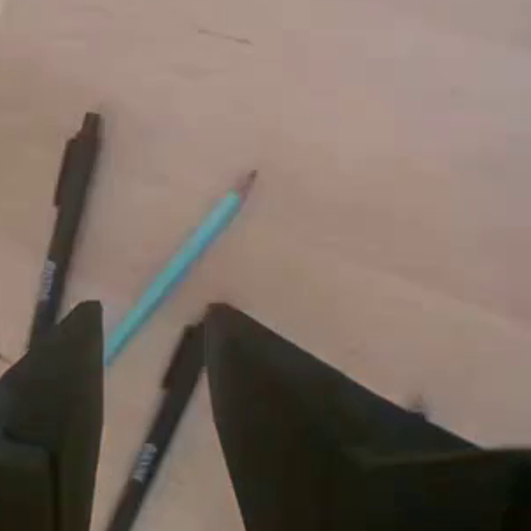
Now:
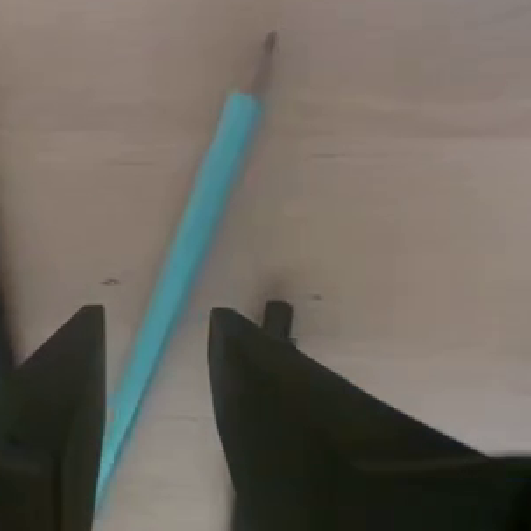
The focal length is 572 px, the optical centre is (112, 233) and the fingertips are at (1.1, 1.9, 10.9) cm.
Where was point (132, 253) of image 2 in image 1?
[150, 253]
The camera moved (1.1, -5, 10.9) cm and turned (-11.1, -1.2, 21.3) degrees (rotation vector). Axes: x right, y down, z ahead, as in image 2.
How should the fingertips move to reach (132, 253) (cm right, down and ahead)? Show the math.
In image 1: (150, 253)
Lens distortion: small
Corrected for the turn = (150, 253) rotated by (11.1, 1.2, -21.3) degrees = (147, 126)
Parallax in y = 126 - 253 = -127 px
Pixels from centre = 126 - 233 = -107 px
Depth = (focal length * move down - pixels from centre * move ahead) / parallax = (572 * (-5) - (-107) * 10.9) / (-127) = (-2860 - (-1166.3)) / (-127) = -1693.7 / (-127) = 13.3 cm
Right of the camera = (x - centre x) * depth / focal length = (132 - 112) * 13.3 / 572 = 0.5 cm
Down from the camera = (y - centre y) * depth / focal length = (253 - 233) * 13.3 / 572 = 0.5 cm
From the fingertips = (right, down, depth) - fingertips = (0.5, 0.5, 13.3) - (1.1, 1.9, 10.9) = (-0.6, -1.4, 2.4) cm
Between the fingers? no
